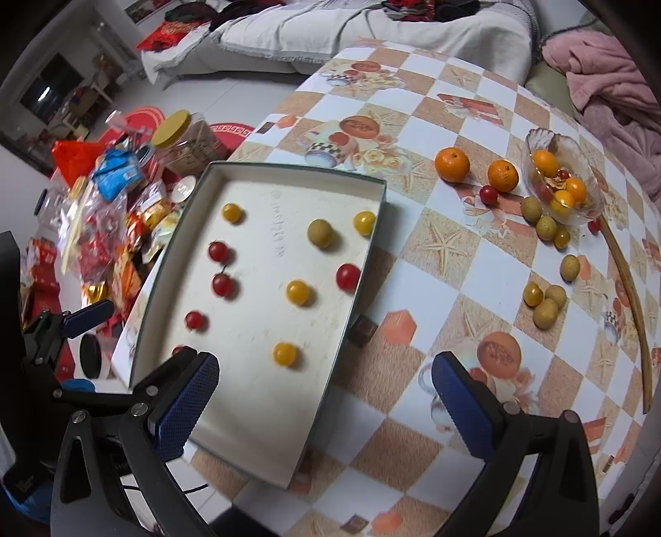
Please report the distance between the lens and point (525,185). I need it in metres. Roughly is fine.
About 0.21 metres
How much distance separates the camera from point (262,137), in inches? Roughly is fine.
About 12 inches
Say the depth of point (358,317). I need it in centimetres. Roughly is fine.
About 22 centimetres
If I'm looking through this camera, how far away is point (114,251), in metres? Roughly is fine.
About 0.43 metres
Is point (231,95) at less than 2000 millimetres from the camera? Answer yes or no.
Yes
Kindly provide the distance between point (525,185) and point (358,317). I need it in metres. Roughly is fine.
About 0.25 metres
